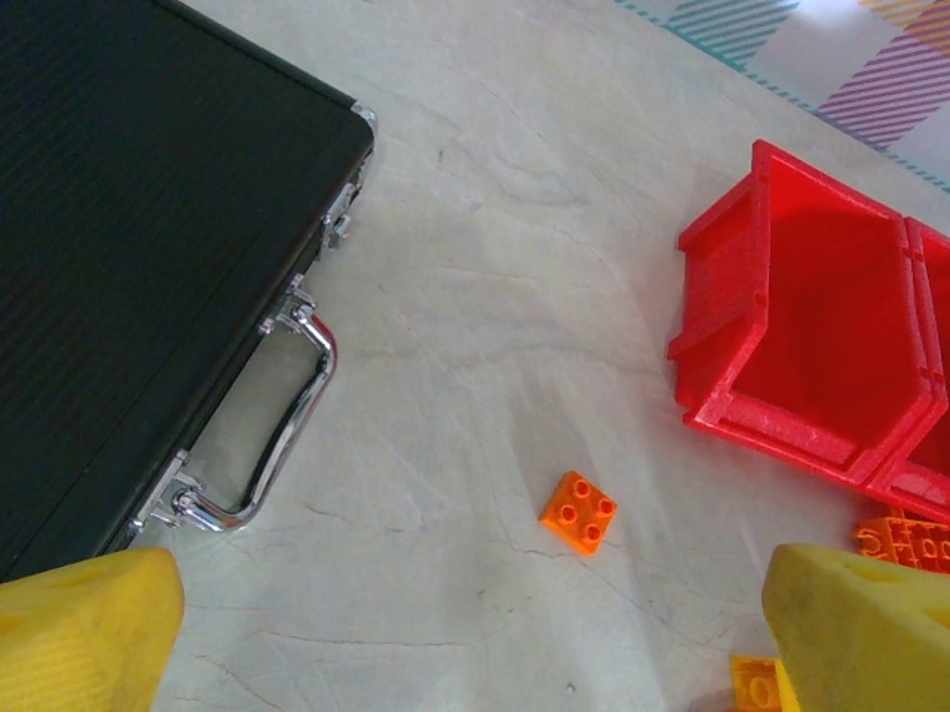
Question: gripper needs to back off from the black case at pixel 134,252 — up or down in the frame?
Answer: down

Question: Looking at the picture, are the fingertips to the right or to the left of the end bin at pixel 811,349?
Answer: left

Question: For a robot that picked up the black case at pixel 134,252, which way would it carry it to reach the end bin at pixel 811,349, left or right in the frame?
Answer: right

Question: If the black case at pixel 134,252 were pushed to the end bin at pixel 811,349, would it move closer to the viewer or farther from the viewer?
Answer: farther

